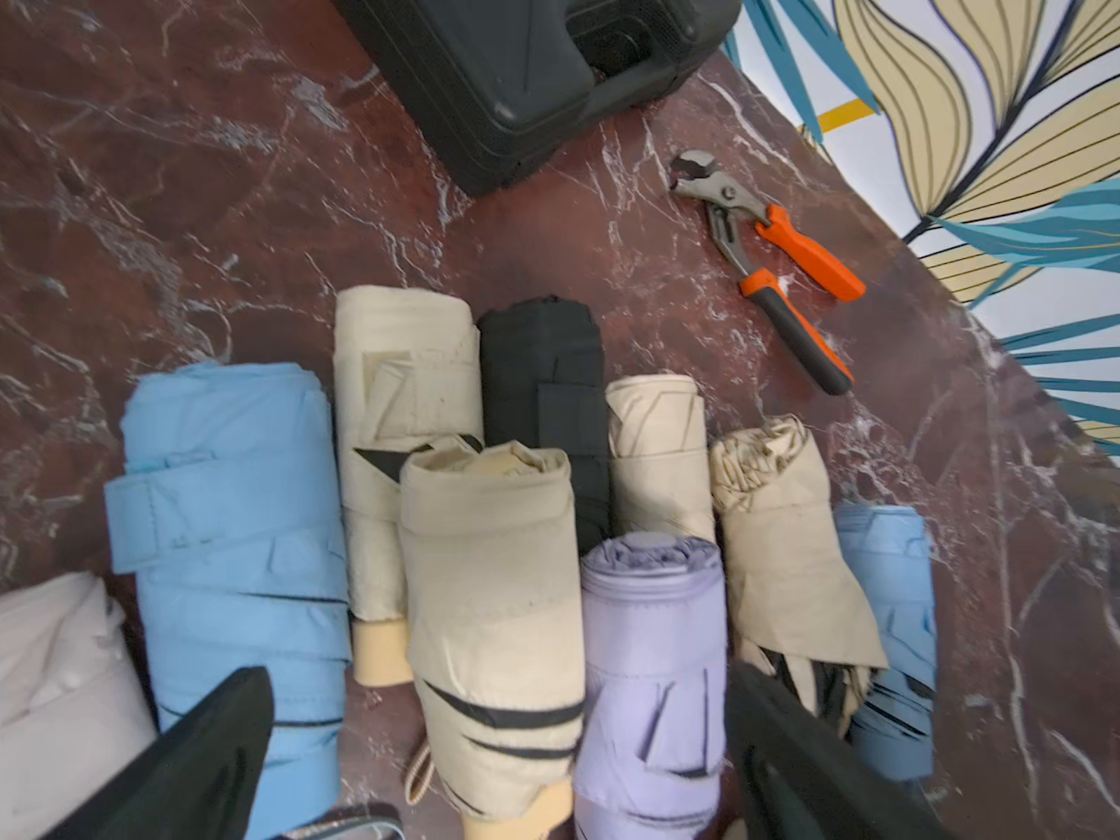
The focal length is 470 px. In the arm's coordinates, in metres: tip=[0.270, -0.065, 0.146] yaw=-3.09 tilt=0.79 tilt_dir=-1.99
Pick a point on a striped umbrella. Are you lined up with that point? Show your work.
Striped umbrella: pixel (486, 552)
Going straight down, the gripper lands at: (380, 606)
Offset right in the picture ≈ 0.020 m
Offset up in the picture ≈ 0.022 m
Picture right, in the arm's axes = (cos(yaw), sin(yaw)) = (cos(-3.09), sin(-3.09)) = (-0.999, -0.052)
Picture up, in the arm's axes = (-sin(yaw), cos(yaw)) = (0.052, -0.999)
Move = offset right × picture right + offset up × picture up = 0.020 × (-0.999, -0.052) + 0.022 × (0.052, -0.999) = (-0.019, -0.023) m
New position = tip + move = (0.270, -0.065) + (-0.019, -0.023) = (0.251, -0.088) m
Distance to move = √((-0.019)² + (-0.023)²) = 0.030 m
Lined up (within 0.02 m)? 0.030 ≥ 0.02, so no
